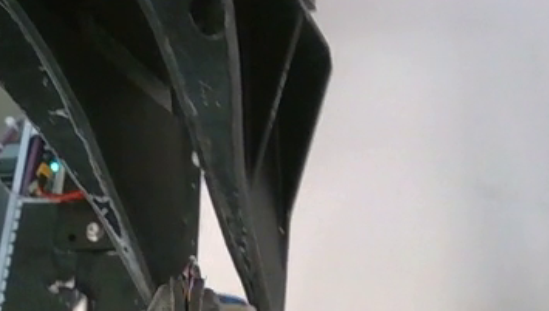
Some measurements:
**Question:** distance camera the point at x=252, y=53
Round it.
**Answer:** 18 cm

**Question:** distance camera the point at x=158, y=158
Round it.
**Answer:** 18 cm

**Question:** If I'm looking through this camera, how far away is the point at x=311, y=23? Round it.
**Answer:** 19 cm

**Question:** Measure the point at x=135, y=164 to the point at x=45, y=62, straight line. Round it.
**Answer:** 4 cm

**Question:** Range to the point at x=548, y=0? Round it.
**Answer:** 65 cm

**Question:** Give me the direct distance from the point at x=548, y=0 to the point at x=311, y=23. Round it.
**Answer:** 53 cm

